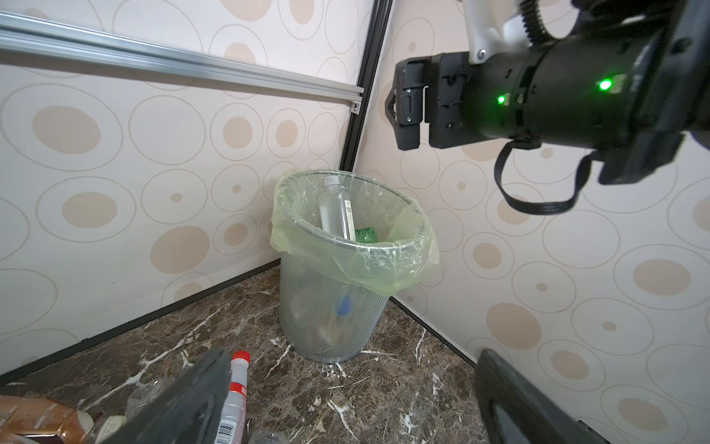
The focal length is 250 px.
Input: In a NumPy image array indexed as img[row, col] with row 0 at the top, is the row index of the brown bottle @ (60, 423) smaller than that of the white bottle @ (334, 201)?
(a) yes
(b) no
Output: (b) no
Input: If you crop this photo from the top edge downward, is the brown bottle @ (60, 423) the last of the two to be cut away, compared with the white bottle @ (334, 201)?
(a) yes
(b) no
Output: (a) yes
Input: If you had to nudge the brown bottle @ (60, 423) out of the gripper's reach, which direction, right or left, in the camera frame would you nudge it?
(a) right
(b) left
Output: (b) left
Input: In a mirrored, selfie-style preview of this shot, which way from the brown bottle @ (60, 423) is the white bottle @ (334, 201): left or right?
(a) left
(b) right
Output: (a) left
